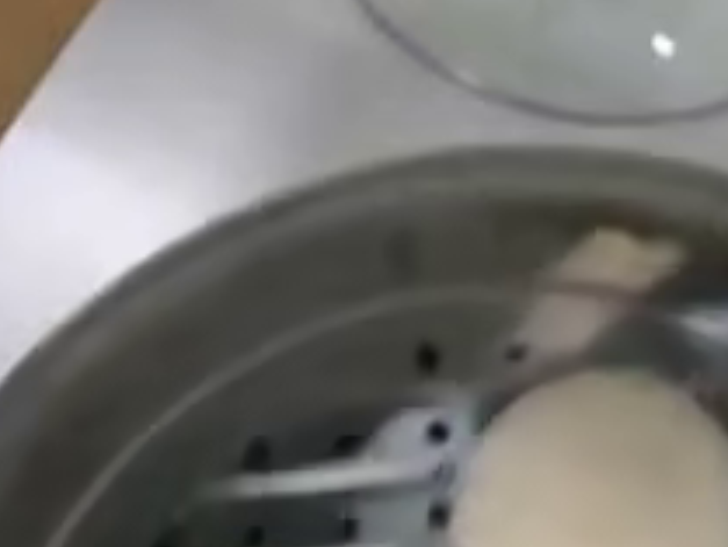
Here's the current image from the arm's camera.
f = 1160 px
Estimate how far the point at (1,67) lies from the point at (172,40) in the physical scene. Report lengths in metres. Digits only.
0.974
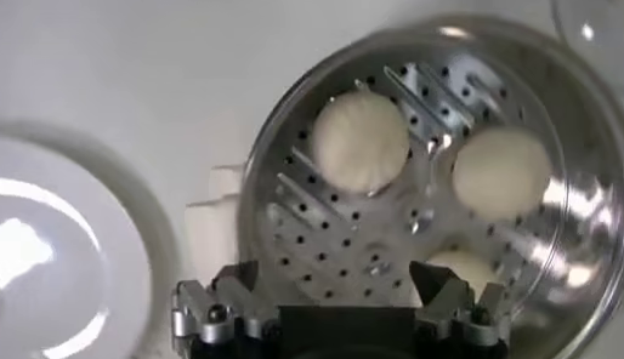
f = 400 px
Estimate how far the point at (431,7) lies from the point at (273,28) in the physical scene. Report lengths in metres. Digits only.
0.184
